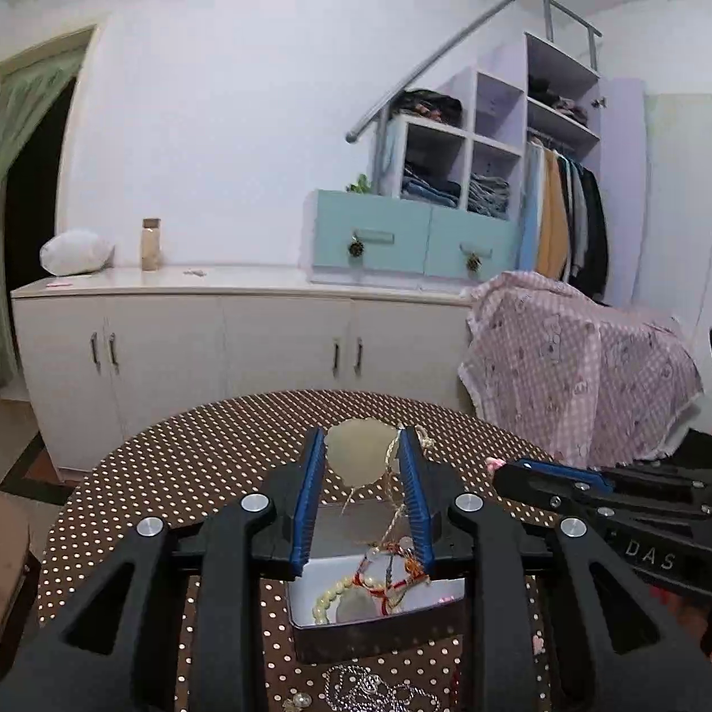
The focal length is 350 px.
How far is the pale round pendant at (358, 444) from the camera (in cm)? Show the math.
True size ≈ 2.7 cm
Edges: (345, 486), (367, 418)
Size in the image = √((367 - 345)² + (486 - 418)²) = 71 px
Distance from the camera = focal length · true size / size in the image = 350 · 2.7 / 71 = 13.3 cm
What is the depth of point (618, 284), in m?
1.18
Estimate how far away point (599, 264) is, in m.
1.18
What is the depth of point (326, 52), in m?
1.05
